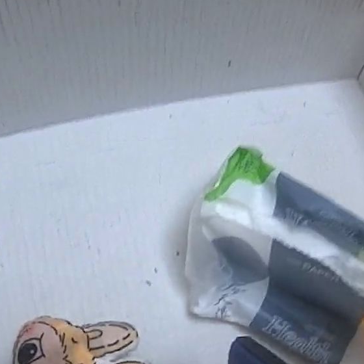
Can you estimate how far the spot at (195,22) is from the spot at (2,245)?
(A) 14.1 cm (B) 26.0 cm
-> (A) 14.1 cm
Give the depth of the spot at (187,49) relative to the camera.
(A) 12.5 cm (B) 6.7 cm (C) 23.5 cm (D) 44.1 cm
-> (C) 23.5 cm
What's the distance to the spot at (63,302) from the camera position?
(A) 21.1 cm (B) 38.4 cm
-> (A) 21.1 cm
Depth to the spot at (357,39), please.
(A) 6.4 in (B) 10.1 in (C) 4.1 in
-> (B) 10.1 in
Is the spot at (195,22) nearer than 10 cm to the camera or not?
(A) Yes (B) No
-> (B) No
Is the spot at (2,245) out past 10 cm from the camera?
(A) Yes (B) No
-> (A) Yes
